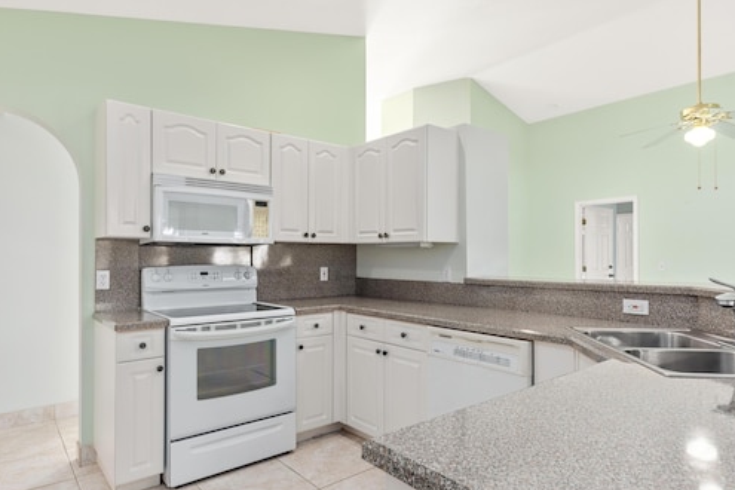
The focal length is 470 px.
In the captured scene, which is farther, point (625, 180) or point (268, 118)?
point (625, 180)

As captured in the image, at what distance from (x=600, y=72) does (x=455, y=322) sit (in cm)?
487

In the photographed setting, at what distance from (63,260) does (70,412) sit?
1.13m

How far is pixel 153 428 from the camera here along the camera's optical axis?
7.81 ft

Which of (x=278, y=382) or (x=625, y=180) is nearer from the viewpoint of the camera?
(x=278, y=382)

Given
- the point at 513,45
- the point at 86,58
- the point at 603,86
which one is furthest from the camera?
the point at 603,86

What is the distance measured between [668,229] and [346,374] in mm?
4968

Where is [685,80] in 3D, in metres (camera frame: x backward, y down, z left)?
(-5.79, -1.99, -3.86)

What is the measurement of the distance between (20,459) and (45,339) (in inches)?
35.5

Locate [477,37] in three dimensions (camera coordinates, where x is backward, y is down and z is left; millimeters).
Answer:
(-4414, -1920, -1019)

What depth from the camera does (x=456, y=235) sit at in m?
3.20

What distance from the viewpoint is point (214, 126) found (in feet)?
9.66

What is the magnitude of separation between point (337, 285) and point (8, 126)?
2.58 m

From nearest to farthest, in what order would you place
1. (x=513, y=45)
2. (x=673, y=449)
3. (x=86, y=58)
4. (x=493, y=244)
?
(x=673, y=449), (x=86, y=58), (x=493, y=244), (x=513, y=45)

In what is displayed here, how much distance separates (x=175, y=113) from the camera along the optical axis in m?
2.84

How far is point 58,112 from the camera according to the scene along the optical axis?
8.87ft

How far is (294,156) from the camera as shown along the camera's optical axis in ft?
11.0

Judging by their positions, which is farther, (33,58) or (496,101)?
(496,101)

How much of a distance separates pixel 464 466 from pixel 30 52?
3.14 meters

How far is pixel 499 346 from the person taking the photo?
2.26 meters

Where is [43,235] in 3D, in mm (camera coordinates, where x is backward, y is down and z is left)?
(-3358, -67, 2327)

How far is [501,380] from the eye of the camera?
2254 millimetres

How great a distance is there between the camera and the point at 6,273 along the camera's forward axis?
3208 mm
